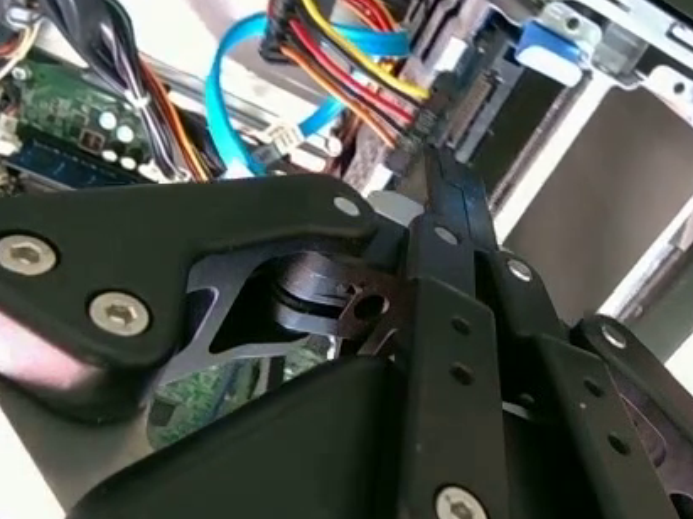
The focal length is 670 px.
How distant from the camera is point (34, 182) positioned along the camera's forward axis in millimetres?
332

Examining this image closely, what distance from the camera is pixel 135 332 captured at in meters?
0.07

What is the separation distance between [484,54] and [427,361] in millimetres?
122

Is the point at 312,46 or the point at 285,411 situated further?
the point at 312,46

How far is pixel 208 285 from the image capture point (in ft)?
0.31

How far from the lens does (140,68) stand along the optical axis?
0.26 m

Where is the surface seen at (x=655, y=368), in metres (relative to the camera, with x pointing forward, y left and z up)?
(0.112, -0.053, -0.019)

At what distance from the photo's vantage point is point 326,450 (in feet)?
0.24

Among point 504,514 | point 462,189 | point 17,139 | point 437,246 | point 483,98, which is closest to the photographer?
point 504,514

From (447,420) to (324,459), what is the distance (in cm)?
1.4

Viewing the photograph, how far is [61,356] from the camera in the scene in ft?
0.22

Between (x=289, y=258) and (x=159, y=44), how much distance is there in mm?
252

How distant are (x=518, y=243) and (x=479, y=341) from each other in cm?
24.1

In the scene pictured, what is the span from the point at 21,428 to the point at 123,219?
0.092ft

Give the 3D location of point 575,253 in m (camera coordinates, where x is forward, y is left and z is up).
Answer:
(0.266, -0.094, 0.002)

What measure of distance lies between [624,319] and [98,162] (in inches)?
9.90

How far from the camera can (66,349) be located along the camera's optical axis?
68 mm

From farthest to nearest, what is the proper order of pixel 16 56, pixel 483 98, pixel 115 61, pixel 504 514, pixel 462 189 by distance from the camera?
pixel 16 56 > pixel 115 61 > pixel 483 98 > pixel 462 189 > pixel 504 514

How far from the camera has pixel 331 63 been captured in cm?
16.2

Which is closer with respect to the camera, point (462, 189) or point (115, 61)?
point (462, 189)

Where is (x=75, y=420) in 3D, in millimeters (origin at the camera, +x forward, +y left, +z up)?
(72, 28, -17)

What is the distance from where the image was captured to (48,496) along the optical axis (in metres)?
0.07

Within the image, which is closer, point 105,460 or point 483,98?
point 105,460
